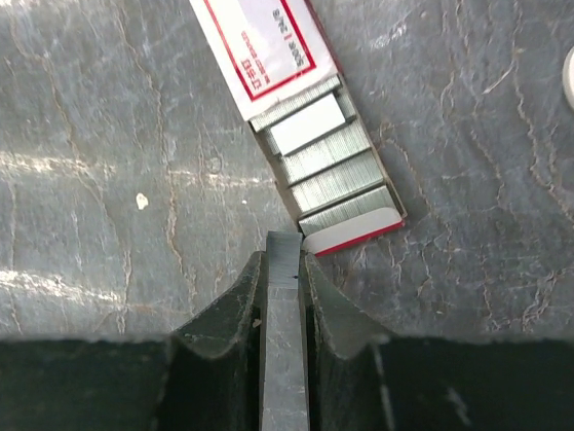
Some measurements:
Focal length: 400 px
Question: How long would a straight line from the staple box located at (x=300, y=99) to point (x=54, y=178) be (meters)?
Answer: Around 0.131 meters

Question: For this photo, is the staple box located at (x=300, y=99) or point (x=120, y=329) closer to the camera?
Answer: The staple box located at (x=300, y=99)

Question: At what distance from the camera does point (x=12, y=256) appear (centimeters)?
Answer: Around 21.3 centimeters

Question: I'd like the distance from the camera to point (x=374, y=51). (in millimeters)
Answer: Around 143 millimeters

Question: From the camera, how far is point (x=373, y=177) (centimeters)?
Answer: Around 15.1 centimeters

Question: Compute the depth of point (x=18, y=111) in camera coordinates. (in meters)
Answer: Around 0.192 meters

